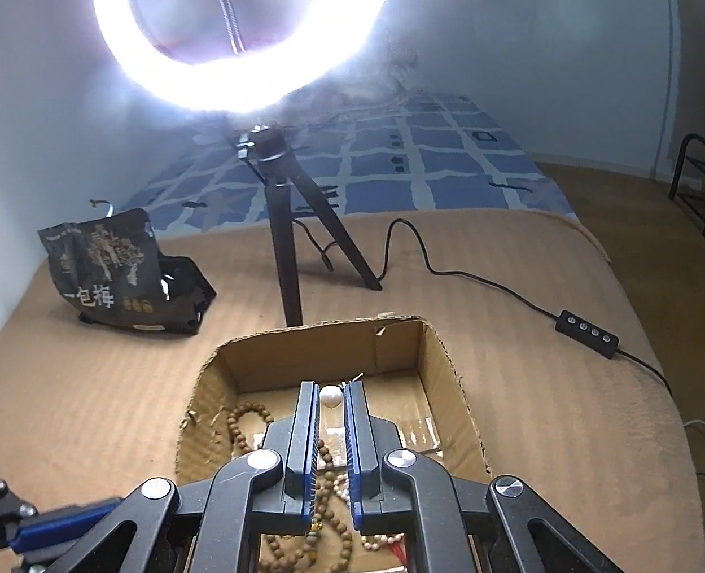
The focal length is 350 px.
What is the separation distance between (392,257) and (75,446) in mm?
407

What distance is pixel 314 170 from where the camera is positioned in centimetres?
67.1

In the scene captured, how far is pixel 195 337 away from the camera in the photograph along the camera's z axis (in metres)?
0.34

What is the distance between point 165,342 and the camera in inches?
13.17

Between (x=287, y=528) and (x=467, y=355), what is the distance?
0.822 feet

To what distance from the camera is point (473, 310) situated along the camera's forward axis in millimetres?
326

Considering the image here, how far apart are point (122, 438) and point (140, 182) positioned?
80.0 centimetres

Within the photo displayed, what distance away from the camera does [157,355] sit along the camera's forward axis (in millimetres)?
321

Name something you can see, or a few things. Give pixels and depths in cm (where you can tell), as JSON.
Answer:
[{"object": "open cardboard box", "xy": [443, 361], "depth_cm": 21.8}, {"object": "black tripod", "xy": [287, 242], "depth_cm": 28.2}, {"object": "dark snack bag", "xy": [123, 277], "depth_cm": 31.2}, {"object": "white pearl", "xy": [330, 396]}]

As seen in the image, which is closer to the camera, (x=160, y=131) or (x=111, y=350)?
(x=111, y=350)

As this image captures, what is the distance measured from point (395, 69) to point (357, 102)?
150 millimetres

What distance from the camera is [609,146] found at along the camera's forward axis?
1243 millimetres

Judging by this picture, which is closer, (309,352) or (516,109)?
(309,352)

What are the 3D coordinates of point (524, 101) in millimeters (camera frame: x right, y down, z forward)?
(749, -799, 1219)

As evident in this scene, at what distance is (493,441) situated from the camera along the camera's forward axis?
22.3cm

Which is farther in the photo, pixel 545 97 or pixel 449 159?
pixel 545 97

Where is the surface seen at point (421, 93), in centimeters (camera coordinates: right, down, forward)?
(28.3, -76.7, 121.9)

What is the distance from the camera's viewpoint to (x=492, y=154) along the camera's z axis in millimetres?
667
